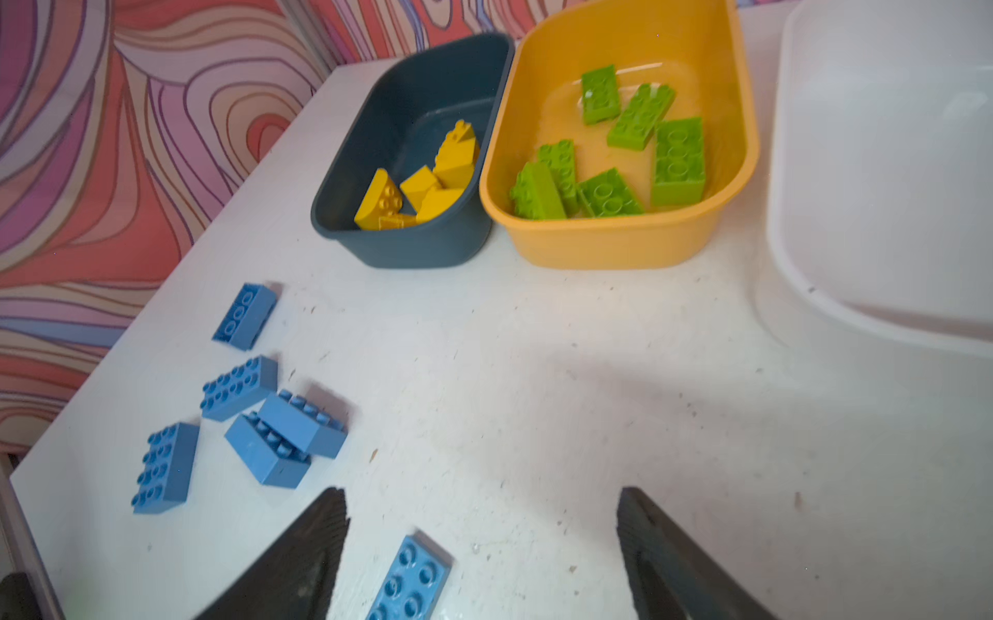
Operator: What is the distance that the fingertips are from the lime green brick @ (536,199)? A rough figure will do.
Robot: 209 mm
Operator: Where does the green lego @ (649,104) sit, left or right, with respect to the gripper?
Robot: right
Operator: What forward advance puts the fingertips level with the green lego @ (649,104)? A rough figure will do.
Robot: 281 mm
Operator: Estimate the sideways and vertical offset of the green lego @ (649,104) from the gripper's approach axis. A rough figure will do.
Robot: right 155 mm and up 101 mm
